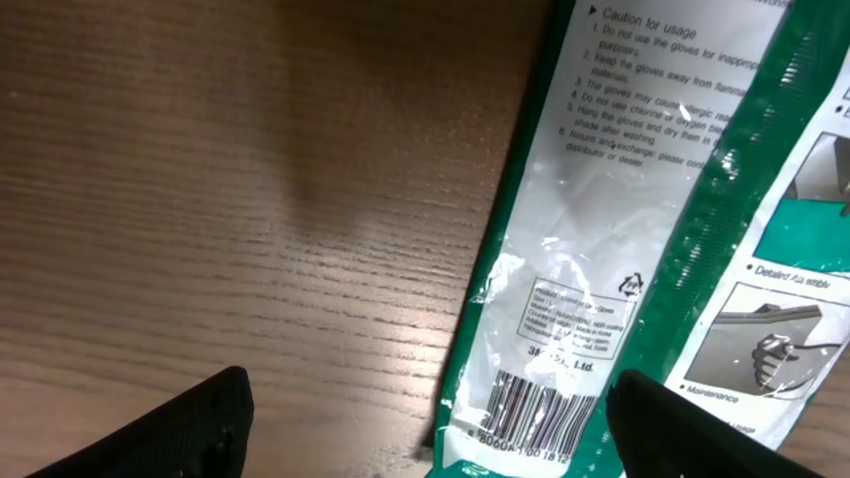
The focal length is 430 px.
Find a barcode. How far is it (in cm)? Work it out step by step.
Pixel: (535, 418)
Endpoints: (489, 404), (584, 430)
Apparent size = √((584 − 489)² + (430 − 404)²) = 98 px
Physical size ≈ 3.6 cm
Depth = focal length × physical size / apparent size = 430 × 3.6 / 98 = 15.8 cm
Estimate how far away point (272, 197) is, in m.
0.139
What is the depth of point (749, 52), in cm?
11.2
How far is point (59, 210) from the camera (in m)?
0.138
